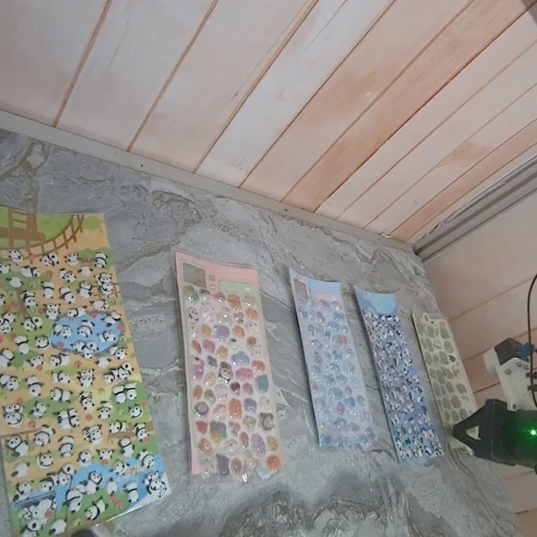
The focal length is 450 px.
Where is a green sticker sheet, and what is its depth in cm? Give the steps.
Position in the image: (74, 417)
Opposite edges: (47, 215), (92, 525)
Span in pixels = sqrt((92 - 47)^2 + (525 - 215)^2) = 313 px
Real span ≈ 21.2 cm
Distance = focal length * real span / span in pixels = 450 * 21.2 / 313 = 30.5 cm
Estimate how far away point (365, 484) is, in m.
0.467
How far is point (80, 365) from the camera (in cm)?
31.8
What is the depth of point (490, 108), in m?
0.585
